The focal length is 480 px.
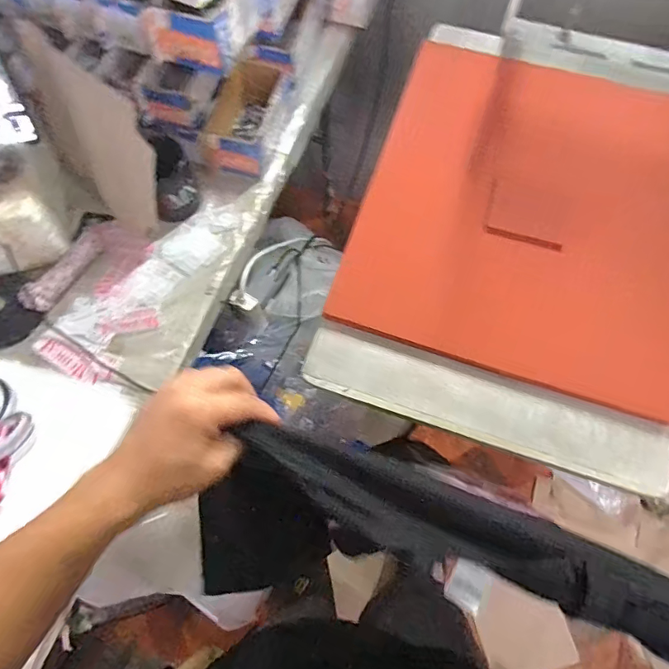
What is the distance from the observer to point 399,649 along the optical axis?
1.838ft

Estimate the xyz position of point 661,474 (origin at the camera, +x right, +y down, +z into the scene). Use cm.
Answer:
(33.6, 14.4, 49.8)

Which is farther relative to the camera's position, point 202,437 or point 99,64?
point 99,64

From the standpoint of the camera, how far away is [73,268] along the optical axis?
71.8 cm

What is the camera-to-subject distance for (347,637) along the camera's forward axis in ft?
1.898

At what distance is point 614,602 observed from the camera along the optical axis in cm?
30.8

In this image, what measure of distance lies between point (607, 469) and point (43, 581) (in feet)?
1.683

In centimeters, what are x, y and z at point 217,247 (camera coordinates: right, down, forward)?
(-17.9, -13.3, 74.2)

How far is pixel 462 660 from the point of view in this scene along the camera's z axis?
1.762ft

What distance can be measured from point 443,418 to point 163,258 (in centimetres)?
47.9

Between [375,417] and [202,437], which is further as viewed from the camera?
[375,417]

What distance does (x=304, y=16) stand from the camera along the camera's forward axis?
0.823m

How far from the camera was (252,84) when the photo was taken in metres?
0.788

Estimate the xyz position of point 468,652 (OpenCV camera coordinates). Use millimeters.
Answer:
(150, 355, 542)

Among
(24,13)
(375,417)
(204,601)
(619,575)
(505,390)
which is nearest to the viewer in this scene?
(619,575)

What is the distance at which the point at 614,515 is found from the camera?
1.250 meters

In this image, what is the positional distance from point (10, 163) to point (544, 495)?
1390 mm

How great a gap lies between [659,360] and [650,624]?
312 millimetres

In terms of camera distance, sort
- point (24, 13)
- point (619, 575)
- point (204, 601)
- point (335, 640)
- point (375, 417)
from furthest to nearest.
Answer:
point (204, 601) → point (375, 417) → point (24, 13) → point (335, 640) → point (619, 575)

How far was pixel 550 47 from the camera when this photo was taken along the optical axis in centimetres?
85.6

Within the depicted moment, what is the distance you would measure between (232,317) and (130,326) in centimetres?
18.2

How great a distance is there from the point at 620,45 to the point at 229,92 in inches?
27.63

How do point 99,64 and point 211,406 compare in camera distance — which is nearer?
point 211,406
